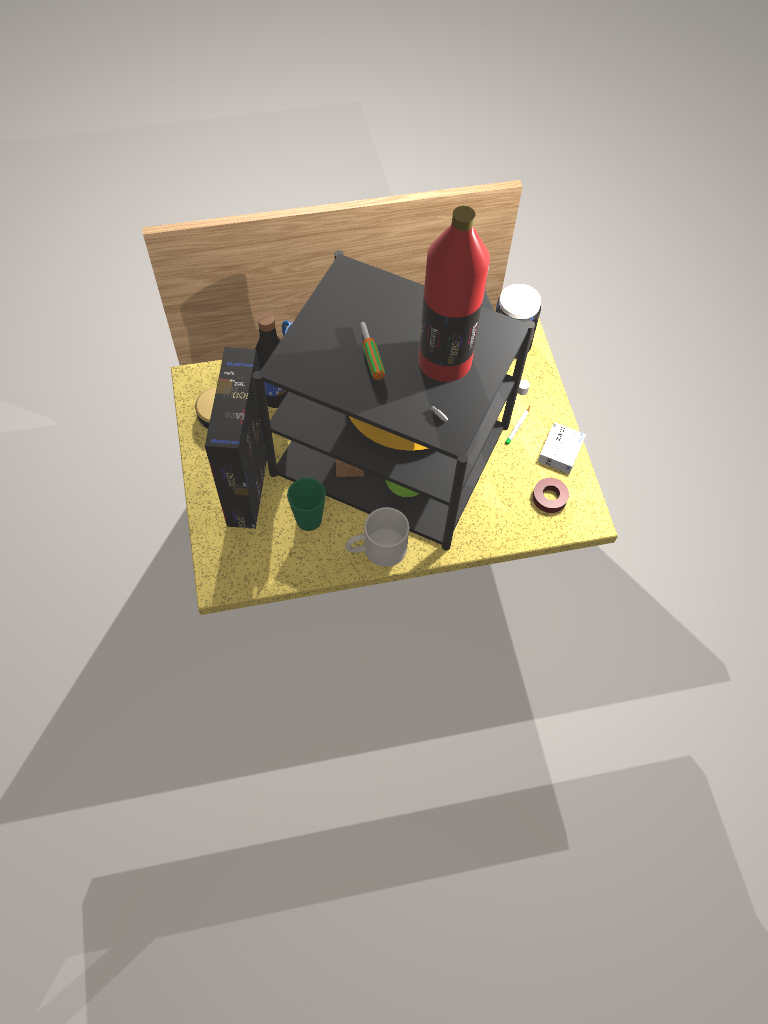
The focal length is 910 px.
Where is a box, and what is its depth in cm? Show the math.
Position in the image: (561, 448)
Edge pixels: (553, 467), (569, 428)
Span in the image = sqrt((569 - 553)^2 + (467 - 428)^2) = 42 px
Actual span: about 8.5 cm
Distance from the camera = focal length * actual span / span in the image = 910 * 8.5 / 42 = 184.2 cm
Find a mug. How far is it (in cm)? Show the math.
Position in the image: (385, 533)
Edge pixels: (370, 560), (395, 509)
Span in the image = sqrt((395 - 370)^2 + (560 - 509)^2) = 57 px
Actual span: about 10.2 cm
Distance from the camera = focal length * actual span / span in the image = 910 * 10.2 / 57 = 162.8 cm
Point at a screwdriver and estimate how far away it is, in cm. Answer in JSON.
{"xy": [372, 354], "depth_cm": 146.0}
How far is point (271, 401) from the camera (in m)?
1.783
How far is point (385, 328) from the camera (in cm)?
151.2
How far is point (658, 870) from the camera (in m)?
2.180
